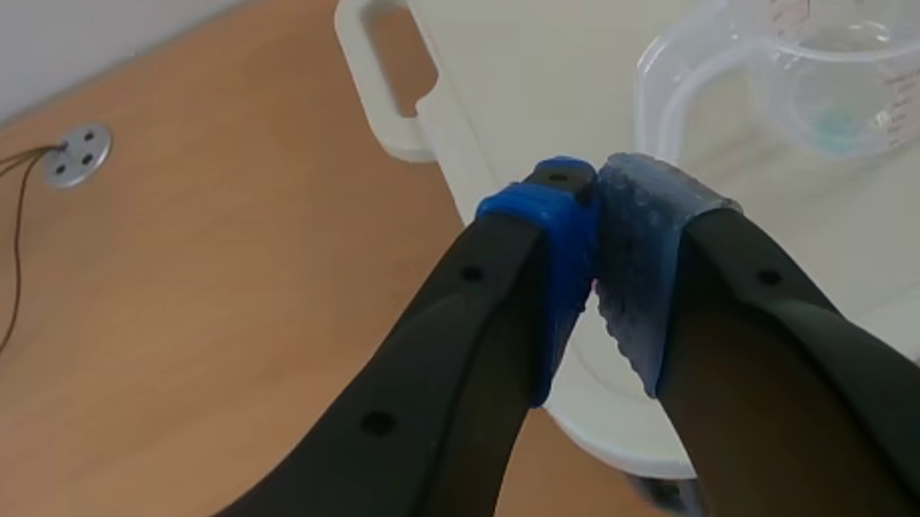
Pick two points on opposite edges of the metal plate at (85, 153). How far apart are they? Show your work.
Actual size ≈ 7.5 cm
Opposite edges: (49, 183), (106, 127)
Size in pixels = √((106 - 49)² + (183 - 127)²) = 80 px
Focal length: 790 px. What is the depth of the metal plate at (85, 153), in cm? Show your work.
Distance from the camera = focal length · actual size / size in pixels = 790 · 7.5 / 80 = 74.1 cm
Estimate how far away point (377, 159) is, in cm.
67.2
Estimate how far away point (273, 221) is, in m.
0.666
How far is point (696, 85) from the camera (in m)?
0.298
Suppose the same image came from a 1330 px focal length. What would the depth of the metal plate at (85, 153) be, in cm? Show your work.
Distance from the camera = focal length · actual size / size in pixels = 1330 · 7.5 / 80 = 124.7 cm
